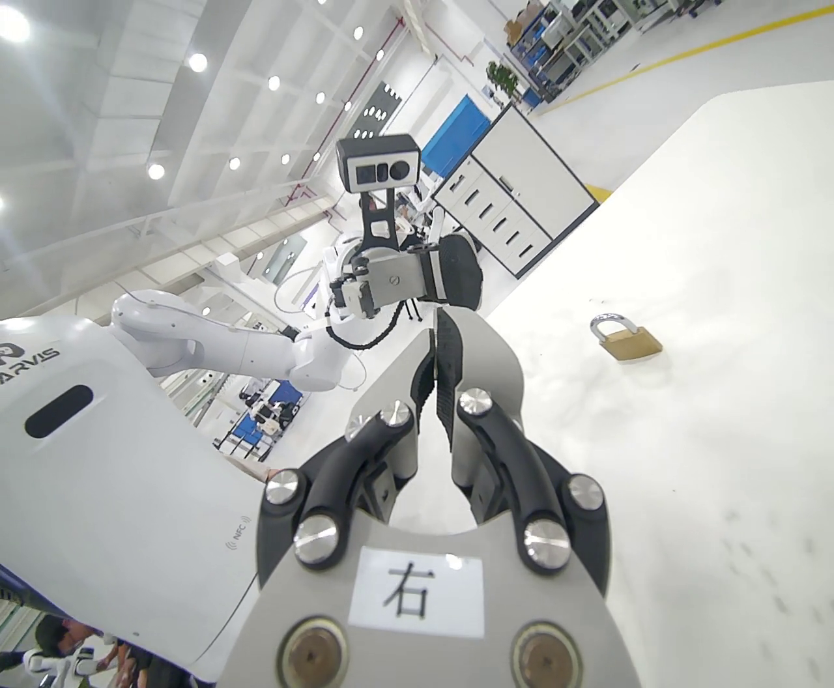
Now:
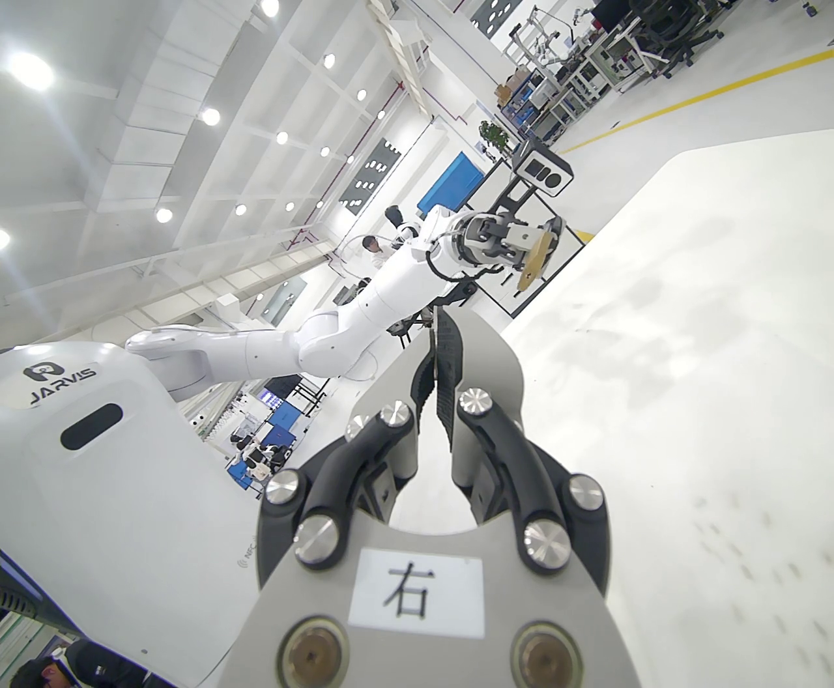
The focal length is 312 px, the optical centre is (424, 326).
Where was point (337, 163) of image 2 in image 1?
[333, 111]
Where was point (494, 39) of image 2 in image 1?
out of view
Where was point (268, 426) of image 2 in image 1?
[276, 383]
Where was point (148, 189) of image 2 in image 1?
[137, 143]
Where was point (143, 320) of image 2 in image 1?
[143, 280]
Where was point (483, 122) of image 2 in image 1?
[491, 63]
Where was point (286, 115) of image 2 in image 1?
[277, 58]
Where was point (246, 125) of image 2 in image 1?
[236, 70]
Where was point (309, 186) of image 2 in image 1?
[304, 136]
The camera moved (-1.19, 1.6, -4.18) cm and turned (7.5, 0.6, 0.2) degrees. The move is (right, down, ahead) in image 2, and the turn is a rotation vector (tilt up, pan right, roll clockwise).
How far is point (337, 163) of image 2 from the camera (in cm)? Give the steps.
In image 1: (333, 111)
Lens distortion: small
Without the rotation = (333, 111) rotated by (-7.5, -0.6, -0.2) degrees = (336, 166)
Shift in y = 166 - 163 = 3 px, too small to triangulate
Depth ≈ 629.0 cm
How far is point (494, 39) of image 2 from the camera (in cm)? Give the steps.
In image 1: out of view, so can't triangulate
Depth ≈ 549.9 cm
